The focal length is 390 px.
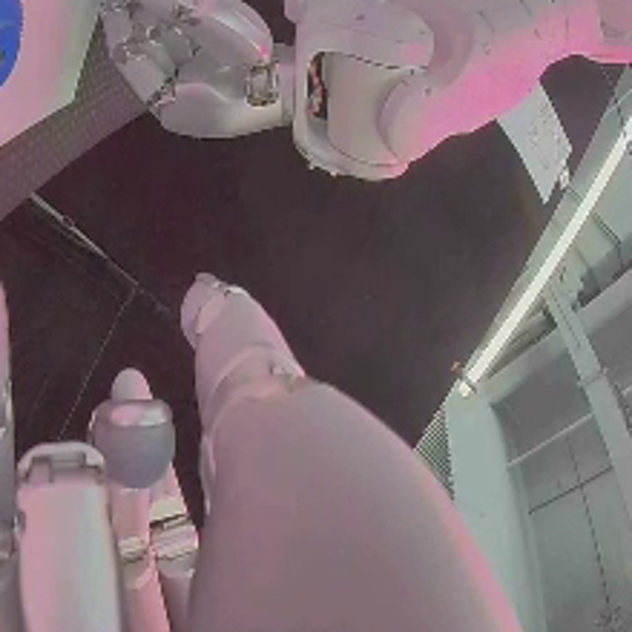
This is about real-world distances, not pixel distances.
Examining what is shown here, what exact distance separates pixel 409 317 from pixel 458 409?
157.9 cm

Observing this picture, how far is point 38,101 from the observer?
0.837ft

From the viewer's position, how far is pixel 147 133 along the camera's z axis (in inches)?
34.54

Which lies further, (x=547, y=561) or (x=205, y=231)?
(x=547, y=561)

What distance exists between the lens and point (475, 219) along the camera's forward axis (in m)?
1.10

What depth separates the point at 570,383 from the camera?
9.090 ft

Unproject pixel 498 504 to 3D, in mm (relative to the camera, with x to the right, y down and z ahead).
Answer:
(1230, 911, 2294)

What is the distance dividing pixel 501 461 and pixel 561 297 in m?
1.05

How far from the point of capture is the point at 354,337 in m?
1.10

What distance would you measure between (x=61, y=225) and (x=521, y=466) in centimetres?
332.4

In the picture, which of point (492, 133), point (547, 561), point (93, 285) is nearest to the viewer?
point (93, 285)

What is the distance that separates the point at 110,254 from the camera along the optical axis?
915 mm

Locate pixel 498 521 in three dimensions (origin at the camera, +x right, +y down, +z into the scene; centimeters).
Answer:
(118.7, 95.8, 217.8)

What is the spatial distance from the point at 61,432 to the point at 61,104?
57.8 centimetres

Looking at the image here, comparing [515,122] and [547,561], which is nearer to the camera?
[515,122]

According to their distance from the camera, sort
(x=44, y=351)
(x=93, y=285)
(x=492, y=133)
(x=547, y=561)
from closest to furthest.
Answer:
(x=44, y=351) < (x=93, y=285) < (x=492, y=133) < (x=547, y=561)

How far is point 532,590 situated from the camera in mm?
2159

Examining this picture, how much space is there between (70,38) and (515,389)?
11.761 ft

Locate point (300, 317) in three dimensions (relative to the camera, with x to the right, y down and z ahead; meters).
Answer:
(-0.043, 0.003, 1.064)

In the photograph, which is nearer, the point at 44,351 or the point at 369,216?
the point at 44,351

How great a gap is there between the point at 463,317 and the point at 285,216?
575mm

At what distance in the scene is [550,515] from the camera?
2.48 m

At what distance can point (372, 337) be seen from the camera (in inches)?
43.79
